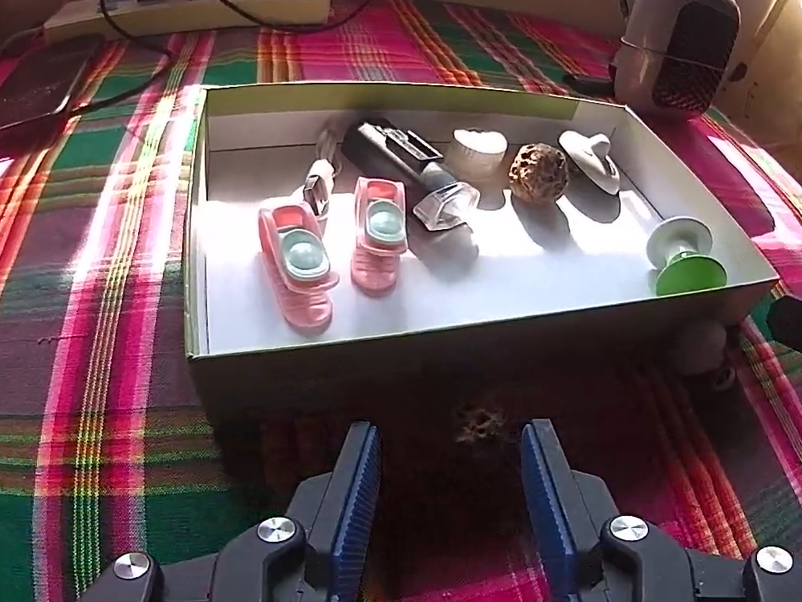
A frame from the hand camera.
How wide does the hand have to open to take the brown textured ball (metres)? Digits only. 0.028
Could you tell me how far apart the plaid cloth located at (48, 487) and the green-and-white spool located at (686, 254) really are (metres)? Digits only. 0.258
